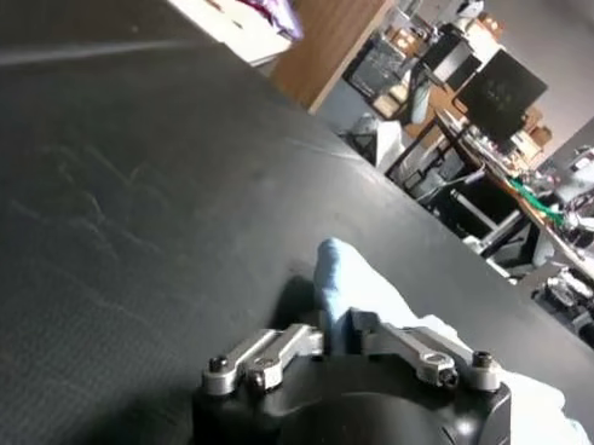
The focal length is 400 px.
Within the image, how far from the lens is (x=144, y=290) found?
18.9 cm

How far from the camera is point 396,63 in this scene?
5766mm

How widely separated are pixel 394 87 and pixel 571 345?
208.72 inches

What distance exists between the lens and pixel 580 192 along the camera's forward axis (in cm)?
248.3

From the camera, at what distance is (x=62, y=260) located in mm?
173

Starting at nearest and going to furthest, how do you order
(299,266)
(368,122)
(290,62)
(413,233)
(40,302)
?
(40,302), (299,266), (413,233), (290,62), (368,122)

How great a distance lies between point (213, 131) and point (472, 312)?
327 millimetres

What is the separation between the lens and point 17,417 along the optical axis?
12.7cm

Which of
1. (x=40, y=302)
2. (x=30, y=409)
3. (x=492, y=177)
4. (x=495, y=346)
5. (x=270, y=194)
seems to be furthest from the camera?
(x=492, y=177)

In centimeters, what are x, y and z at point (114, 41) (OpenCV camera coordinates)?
(-15.6, -15.4, 34.9)

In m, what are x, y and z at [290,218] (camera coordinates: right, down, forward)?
(-0.004, -0.003, 0.324)

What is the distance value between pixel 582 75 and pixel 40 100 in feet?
24.535

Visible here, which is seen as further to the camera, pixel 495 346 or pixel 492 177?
pixel 492 177

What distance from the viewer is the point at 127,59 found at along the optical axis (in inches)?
13.44

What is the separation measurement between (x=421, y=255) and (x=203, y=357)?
32.3cm

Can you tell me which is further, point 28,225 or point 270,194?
point 270,194

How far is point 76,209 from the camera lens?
19.6 cm

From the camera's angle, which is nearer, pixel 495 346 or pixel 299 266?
pixel 299 266

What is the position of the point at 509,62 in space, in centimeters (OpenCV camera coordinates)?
(108.3, -81.5, 194.7)

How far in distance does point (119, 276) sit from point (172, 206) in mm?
68

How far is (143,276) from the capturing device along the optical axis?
0.193 m

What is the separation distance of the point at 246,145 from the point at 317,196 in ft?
0.268

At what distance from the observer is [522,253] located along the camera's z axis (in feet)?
9.014
